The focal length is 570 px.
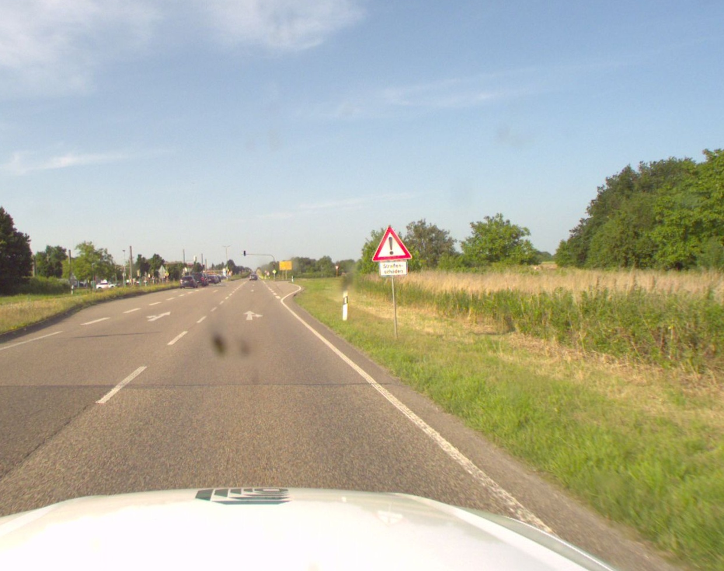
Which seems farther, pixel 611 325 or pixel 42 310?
pixel 42 310

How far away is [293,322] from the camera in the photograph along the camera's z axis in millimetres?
17726

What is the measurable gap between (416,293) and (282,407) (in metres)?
19.6

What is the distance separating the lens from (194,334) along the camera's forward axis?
13.8 meters

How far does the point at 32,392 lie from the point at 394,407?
4555 mm

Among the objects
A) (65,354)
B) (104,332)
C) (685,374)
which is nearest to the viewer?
(685,374)

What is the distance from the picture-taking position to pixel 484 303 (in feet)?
58.3

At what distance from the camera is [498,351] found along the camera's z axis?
432 inches

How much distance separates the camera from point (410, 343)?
11773 mm

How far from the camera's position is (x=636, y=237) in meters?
63.5

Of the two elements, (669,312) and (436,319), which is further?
(436,319)

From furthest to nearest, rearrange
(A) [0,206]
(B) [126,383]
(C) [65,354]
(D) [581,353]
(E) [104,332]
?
(A) [0,206], (E) [104,332], (D) [581,353], (C) [65,354], (B) [126,383]

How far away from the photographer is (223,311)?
22.5 metres

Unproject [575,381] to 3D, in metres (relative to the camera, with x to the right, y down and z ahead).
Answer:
(2.62, 1.23, 8.21)

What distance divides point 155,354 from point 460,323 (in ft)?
29.6

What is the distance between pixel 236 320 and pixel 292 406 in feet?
40.2

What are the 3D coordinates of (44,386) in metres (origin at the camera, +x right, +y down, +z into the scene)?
(-4.35, 1.39, 7.02)

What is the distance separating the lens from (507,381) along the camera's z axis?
7.89m

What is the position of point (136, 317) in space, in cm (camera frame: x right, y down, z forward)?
(-830, 118, 1951)

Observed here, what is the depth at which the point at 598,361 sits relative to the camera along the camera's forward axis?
1086 cm

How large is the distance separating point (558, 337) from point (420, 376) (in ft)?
21.4

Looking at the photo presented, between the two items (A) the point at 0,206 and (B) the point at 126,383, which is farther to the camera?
(A) the point at 0,206

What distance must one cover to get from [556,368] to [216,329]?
8836 millimetres
